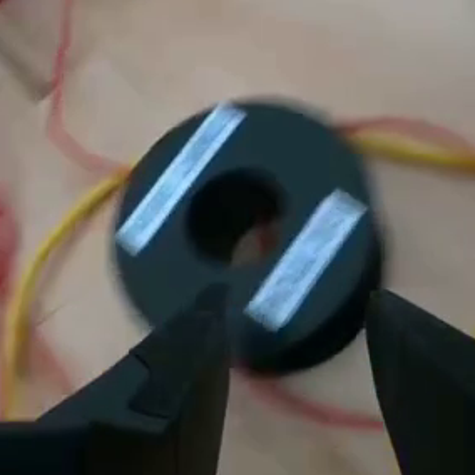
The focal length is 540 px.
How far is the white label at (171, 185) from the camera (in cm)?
14.0
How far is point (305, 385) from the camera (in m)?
0.145
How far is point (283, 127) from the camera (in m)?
0.137
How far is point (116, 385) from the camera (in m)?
0.065
